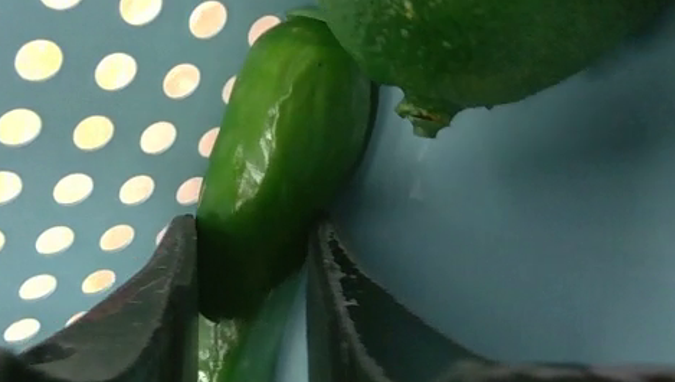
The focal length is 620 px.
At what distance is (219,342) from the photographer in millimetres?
134

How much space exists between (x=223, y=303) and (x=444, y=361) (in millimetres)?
70

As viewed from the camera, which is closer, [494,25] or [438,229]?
[494,25]

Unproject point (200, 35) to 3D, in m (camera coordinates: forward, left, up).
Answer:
(0.120, 0.027, 0.031)

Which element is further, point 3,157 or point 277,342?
point 277,342

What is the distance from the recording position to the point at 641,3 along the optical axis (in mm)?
79

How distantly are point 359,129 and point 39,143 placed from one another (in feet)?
0.211

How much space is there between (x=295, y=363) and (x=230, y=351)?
0.089 feet

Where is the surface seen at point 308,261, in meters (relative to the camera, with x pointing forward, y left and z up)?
(0.126, 0.006, -0.014)

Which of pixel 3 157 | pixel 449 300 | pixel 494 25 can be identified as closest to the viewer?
pixel 494 25

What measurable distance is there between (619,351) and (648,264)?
1.6cm

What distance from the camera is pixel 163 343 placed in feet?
0.254

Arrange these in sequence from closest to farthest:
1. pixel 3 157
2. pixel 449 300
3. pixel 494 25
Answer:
pixel 494 25
pixel 3 157
pixel 449 300

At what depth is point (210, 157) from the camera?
13.2cm

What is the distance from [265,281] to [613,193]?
0.068 metres

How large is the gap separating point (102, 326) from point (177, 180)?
64mm

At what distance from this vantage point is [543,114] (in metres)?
0.118

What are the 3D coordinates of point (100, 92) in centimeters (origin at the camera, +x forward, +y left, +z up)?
(11.5, 4.6, 1.9)

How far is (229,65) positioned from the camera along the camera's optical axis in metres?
0.129

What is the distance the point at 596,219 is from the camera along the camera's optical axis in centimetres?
11.3

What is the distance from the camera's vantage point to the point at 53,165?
120 mm

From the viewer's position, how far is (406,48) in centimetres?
8.5
